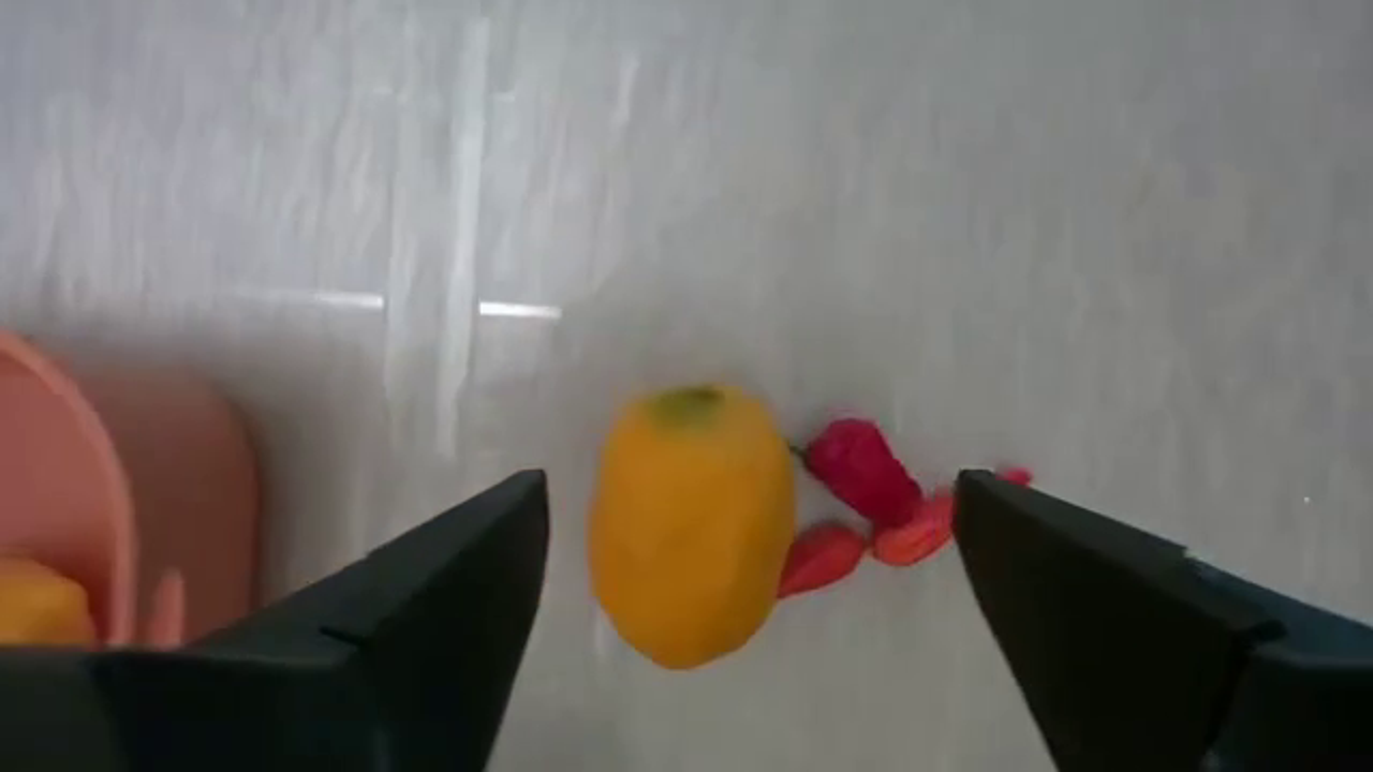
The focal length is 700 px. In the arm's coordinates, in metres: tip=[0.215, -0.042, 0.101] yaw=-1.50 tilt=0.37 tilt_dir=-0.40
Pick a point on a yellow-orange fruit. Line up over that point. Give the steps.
Yellow-orange fruit: pixel (687, 522)
Spot straight below the gripper: (696, 469)
Gap right in the picture ≈ -0.003 m
Gap up in the picture ≈ -0.013 m
Picture right, in the arm's axes = (cos(yaw), sin(yaw)) = (cos(-1.50), sin(-1.50)) = (0.071, -0.997)
Picture up, in the arm's axes = (-sin(yaw), cos(yaw)) = (0.997, 0.071)
Move = gap right × picture right + gap up × picture up = -0.003 × (0.071, -0.997) + (-0.013) × (0.997, 0.071) = (-0.013, 0.002) m
Goal = tip + move = (0.215, -0.042) + (-0.013, 0.002) = (0.202, -0.040) m
Length of the move = √((-0.013)² + 0.002²) = 0.013 m
Lined up already (within 0.02 m)? 0.013 < 0.02, so yes
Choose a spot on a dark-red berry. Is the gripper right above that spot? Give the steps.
Dark-red berry: pixel (863, 466)
Spot straight below the gripper: (696, 469)
Gap right in the picture ≈ 0.057 m
Gap up in the picture ≈ -0.006 m
Picture right, in the arm's axes = (cos(yaw), sin(yaw)) = (cos(-1.50), sin(-1.50)) = (0.071, -0.997)
Picture up, in the arm's axes = (-sin(yaw), cos(yaw)) = (0.997, 0.071)
Move = gap right × picture right + gap up × picture up = 0.057 × (0.071, -0.997) + (-0.006) × (0.997, 0.071) = (-0.002, -0.057) m
Goal = tip + move = (0.215, -0.042) + (-0.002, -0.057) = (0.213, -0.099) m
Length of the move = √((-0.002)² + (-0.057)²) = 0.057 m
Lined up (within 0.02 m)? 0.057 ≥ 0.02, so no
